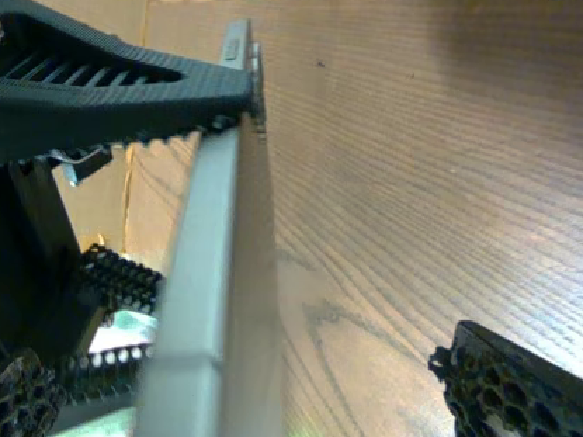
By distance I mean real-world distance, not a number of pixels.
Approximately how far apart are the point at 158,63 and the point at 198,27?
18.15 inches

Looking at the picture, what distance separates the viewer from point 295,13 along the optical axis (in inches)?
13.31

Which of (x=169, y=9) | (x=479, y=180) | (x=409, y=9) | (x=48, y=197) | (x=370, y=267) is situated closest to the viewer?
(x=48, y=197)

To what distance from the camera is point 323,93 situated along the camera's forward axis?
12.24 inches

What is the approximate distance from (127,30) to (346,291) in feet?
2.037

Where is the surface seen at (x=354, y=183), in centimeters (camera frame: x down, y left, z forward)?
(-2.2, -3.8, 28.6)

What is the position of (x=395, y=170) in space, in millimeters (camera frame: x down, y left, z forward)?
(-26, -56, 258)

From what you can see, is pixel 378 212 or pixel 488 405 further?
pixel 378 212

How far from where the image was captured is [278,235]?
0.364 meters

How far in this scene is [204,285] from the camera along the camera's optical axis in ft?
0.172

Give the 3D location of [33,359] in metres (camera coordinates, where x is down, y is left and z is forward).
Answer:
(0.029, 0.053, 0.088)

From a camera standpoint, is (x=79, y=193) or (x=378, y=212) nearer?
(x=378, y=212)

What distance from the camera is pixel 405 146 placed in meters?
0.252

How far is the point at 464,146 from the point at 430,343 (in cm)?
9.8

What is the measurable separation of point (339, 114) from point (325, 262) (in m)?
0.097

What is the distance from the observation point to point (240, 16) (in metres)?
0.416

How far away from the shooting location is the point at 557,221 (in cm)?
18.7

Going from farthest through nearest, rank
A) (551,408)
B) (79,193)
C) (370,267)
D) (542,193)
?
(79,193) > (370,267) > (542,193) > (551,408)

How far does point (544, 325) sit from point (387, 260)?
8.7 cm

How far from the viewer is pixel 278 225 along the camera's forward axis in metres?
0.363

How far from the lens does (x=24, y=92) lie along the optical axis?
74 mm

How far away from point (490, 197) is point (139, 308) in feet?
0.509

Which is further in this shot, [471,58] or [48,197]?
[471,58]
